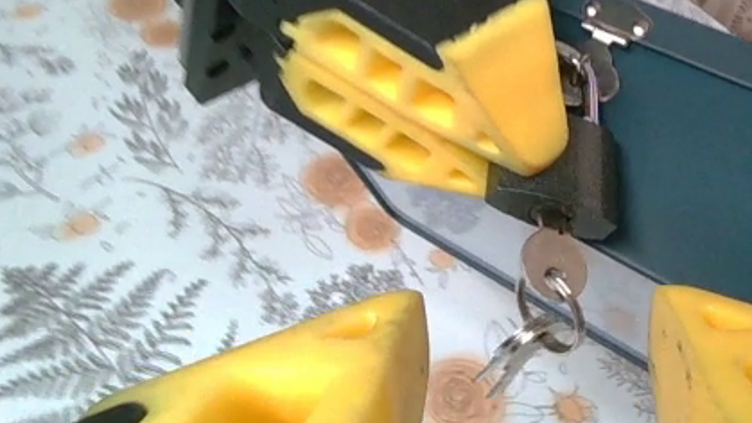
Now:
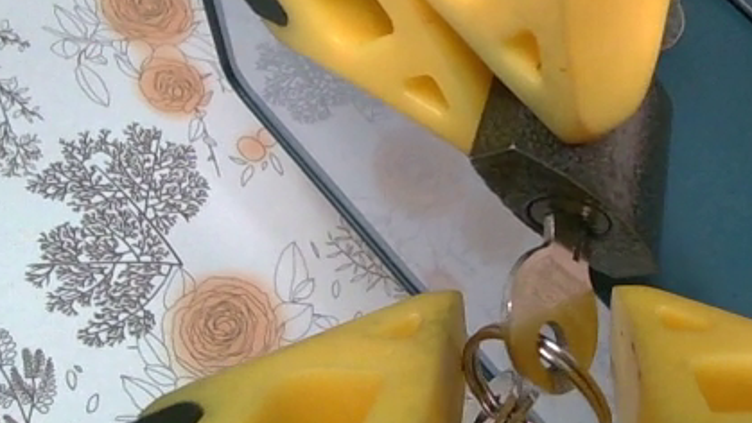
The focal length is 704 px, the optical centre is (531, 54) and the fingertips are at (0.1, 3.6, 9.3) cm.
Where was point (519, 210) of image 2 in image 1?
[525, 218]
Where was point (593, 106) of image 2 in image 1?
[531, 154]
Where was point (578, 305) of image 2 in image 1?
[568, 257]
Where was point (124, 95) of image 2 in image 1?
[340, 246]
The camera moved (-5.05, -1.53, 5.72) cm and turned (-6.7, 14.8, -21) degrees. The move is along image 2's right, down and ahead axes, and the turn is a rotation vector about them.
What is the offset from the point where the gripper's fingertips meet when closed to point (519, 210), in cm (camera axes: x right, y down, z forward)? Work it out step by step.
Match in image 1: (525, 218)
Lens distortion: small
Without the rotation = (525, 218) rotated by (6.7, -14.8, 21) degrees = (298, 93)
Shift in x = 298 - 519 = -221 px
Pixels from centre = 298 - 531 = -233 px
Depth = (focal length × move right - pixels from centre × move ahead) / shift = (704 × (-5.05) - (-233) × 5.72) / (-221) = (-3555.2 - (-1332.76)) / (-221) = -2222.44 / (-221) = 10.1 cm
Right of the camera = (x - centre x) × depth / focal length = (519 - 531) × 10.1 / 704 = -0.2 cm
Down from the camera = (y - centre y) × depth / focal length = (210 - 54) × 10.1 / 704 = 2.2 cm
Offset = (right, down, depth) - fingertips = (-0.2, 2.2, 10.1) - (0.1, 3.6, 9.3) = (-0.3, -1.4, 0.8) cm
Between the fingers? maybe
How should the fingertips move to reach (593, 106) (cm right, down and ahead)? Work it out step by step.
Match in image 1: (531, 154)
Lens distortion: small
Without the rotation = (531, 154) rotated by (6.7, -14.8, 21) degrees = (327, 34)
Shift in x = 327 - 593 = -266 px
Pixels from centre = 327 - 531 = -204 px
Depth = (focal length × move right - pixels from centre × move ahead) / shift = (704 × (-5.05) - (-204) × 5.72) / (-266) = (-3555.2 - (-1166.88)) / (-266) = -2388.32 / (-266) = 9.0 cm
Right of the camera = (x - centre x) × depth / focal length = (593 - 531) × 9.0 / 704 = 0.8 cm
Down from the camera = (y - centre y) × depth / focal length = (106 - 54) × 9.0 / 704 = 0.7 cm
Offset = (right, down, depth) - fingertips = (0.8, 0.7, 9.0) - (0.1, 3.6, 9.3) = (0.7, -2.9, -0.3) cm
Between the fingers? no
